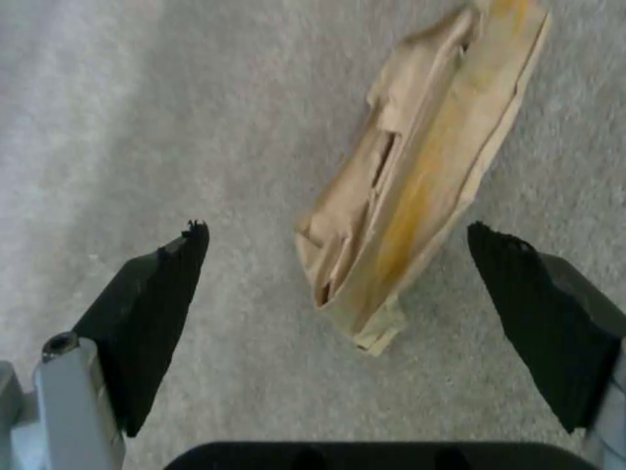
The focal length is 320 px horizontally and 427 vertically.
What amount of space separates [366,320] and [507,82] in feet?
0.42

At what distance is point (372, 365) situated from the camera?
0.709 feet

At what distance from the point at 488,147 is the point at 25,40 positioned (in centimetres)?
41.8

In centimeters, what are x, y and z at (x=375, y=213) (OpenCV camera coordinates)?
(3.5, -1.0, 18.3)

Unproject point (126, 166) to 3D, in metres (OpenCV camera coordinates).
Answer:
(-0.163, -0.045, 0.274)

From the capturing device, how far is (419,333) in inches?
8.26

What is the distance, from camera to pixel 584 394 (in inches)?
3.00

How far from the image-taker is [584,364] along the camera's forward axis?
0.08m

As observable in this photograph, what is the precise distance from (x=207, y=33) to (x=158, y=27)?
50 millimetres

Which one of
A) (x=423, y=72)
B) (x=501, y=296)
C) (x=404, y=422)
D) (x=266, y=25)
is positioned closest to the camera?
(x=501, y=296)

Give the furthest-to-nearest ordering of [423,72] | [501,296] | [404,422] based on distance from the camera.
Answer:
[404,422], [423,72], [501,296]

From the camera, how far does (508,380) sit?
0.20 m

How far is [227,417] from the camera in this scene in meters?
0.24

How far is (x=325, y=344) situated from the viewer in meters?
0.22

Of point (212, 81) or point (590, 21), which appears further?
point (212, 81)

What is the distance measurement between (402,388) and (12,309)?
1.156 ft

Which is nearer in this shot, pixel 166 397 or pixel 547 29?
pixel 547 29

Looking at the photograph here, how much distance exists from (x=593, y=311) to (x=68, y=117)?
0.38 meters

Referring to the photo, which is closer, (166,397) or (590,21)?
(590,21)

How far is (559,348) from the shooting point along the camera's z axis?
0.08 metres

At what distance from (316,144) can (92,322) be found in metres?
0.18

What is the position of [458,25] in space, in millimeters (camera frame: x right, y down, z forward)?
(78, -85, 170)

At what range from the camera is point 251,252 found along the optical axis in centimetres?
24.2
